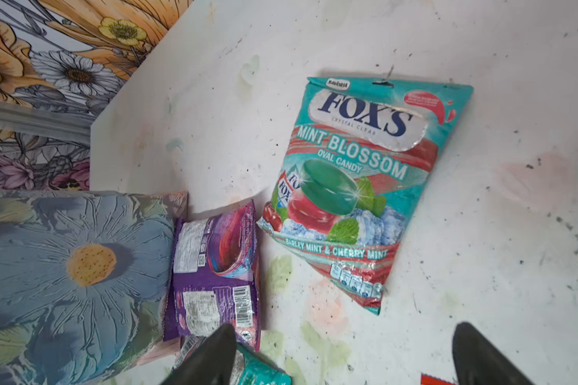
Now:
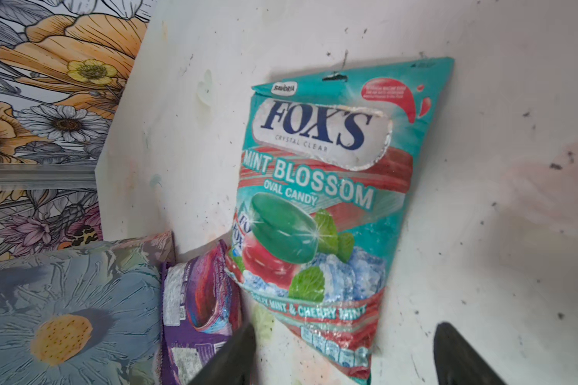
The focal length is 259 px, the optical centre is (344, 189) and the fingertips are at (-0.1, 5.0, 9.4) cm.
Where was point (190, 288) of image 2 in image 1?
[213, 238]
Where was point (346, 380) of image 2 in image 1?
[357, 313]
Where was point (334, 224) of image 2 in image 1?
[372, 188]
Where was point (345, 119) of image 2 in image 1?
[392, 114]
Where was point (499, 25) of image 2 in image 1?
[506, 72]
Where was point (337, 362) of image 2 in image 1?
[358, 293]
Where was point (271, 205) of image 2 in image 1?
[322, 169]
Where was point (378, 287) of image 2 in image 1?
[398, 238]
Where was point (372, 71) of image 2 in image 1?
[413, 84]
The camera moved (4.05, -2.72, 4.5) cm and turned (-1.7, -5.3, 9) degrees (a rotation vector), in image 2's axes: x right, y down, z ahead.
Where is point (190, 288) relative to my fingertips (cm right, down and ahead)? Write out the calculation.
Same point in image 1: (213, 238)
Lens distortion: small
With the camera's turn undone = (213, 238) rotated by (1.7, 5.3, -9) degrees = (251, 245)
Parallax in x = 251 - 190 = 61 px
Pixels from centre = 251 - 344 = -93 px
Depth = (focal length * move right - pixels from centre * move ahead) / parallax = (259 * 4.05 - (-93) * 4.5) / 61 = (1048.95 - (-418.5)) / 61 = 1467.45 / 61 = 24.1 cm
Right of the camera: about -14.3 cm
Down from the camera: about 8.5 cm
From the fingertips = (right, down, depth) - fingertips = (-14.3, 8.5, 24.1) - (-0.1, 5.0, 9.4) = (-14.2, 3.5, 14.7) cm
Is that point where the fingertips would close? no
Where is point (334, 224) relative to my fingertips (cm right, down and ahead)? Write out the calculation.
Same point in image 1: (372, 188)
Lens distortion: small
With the camera's turn undone = (372, 188) rotated by (1.7, 5.3, -9) degrees = (395, 174)
Parallax in x = 395 - 334 = 61 px
Pixels from centre = 395 - 344 = 51 px
Depth = (focal length * move right - pixels from centre * move ahead) / parallax = (259 * 4.05 - 51 * 4.5) / 61 = (1048.95 - 229.5) / 61 = 819.45 / 61 = 13.4 cm
Right of the camera = (x - centre x) * depth / focal length = (334 - 344) * 13.4 / 259 = -0.5 cm
Down from the camera = (y - centre y) * depth / focal length = (224 - 189) * 13.4 / 259 = 1.8 cm
From the fingertips = (right, down, depth) - fingertips = (-0.5, 1.8, 13.4) - (-0.1, 5.0, 9.4) = (-0.4, -3.2, 4.0) cm
Is that point where the fingertips would close? no
